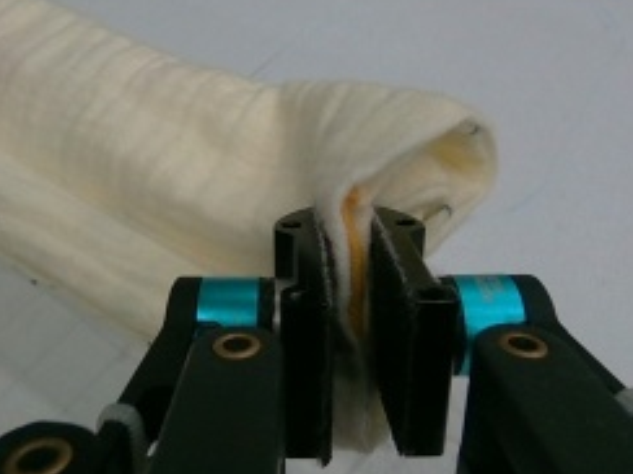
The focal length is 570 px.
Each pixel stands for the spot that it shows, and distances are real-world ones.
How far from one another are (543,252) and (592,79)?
0.355 feet

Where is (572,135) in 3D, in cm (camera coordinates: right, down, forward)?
(10.5, -4.2, 23.9)

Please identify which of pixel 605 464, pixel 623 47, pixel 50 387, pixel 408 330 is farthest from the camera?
pixel 623 47

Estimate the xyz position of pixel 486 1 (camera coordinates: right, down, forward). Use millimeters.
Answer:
(89, -125, 301)

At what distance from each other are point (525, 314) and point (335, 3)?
25.6 centimetres

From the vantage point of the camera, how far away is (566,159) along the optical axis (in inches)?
9.09

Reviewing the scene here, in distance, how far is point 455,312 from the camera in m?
0.077

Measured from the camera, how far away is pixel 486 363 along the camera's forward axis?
69 millimetres

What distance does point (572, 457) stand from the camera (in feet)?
0.176

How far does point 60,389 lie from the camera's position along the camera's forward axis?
0.167m

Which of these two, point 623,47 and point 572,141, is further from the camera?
point 623,47

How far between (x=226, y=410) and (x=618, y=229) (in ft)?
0.636

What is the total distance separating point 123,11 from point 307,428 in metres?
0.277

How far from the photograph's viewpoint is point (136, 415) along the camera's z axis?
64 mm

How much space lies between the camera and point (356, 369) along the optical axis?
0.096m

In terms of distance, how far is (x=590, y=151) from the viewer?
0.234 m

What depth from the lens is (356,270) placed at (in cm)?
10.1

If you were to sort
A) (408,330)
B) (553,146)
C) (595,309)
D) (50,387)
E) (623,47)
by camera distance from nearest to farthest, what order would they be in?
(408,330) → (50,387) → (595,309) → (553,146) → (623,47)

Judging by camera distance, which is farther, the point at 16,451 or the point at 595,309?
the point at 595,309

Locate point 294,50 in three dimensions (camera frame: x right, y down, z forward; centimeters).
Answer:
(-1.1, -9.1, 27.3)

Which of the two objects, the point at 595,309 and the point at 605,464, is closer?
the point at 605,464

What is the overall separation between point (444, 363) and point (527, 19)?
0.863 ft

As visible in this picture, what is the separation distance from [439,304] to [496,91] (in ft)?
0.667
